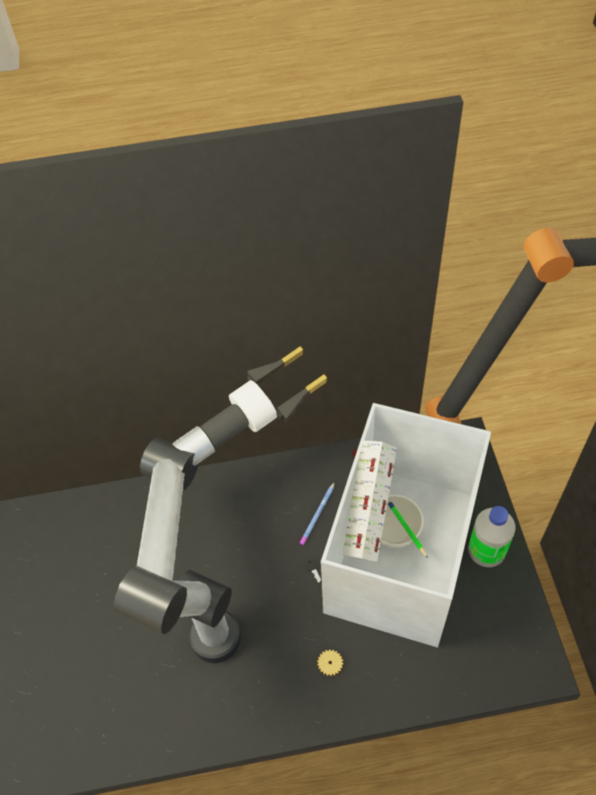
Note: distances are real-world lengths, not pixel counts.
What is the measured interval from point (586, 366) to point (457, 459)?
1.299m

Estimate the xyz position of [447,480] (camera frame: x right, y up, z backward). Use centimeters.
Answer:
(27.4, -15.3, -157.9)

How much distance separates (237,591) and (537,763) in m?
0.981

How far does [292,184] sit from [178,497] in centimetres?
64.8

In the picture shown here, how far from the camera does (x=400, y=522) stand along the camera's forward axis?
5.016 feet

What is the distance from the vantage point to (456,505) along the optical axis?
5.193ft

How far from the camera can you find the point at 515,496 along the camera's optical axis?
2401 millimetres

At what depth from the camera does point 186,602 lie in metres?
1.171

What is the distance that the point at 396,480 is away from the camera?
5.305ft

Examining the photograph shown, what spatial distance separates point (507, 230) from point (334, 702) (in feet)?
6.613

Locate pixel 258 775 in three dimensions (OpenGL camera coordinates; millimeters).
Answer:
(-92, -887, -2023)

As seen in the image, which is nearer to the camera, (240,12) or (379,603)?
(379,603)

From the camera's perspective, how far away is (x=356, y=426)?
7.651 ft

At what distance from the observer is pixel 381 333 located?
2.010 metres

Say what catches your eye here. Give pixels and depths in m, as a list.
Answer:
- box (369, 501): 1.374 m
- pencil (407, 528): 1.513 m

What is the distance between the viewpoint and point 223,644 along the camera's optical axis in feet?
4.667

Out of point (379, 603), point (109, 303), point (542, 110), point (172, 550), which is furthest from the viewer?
point (542, 110)

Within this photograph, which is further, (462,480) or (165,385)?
(165,385)
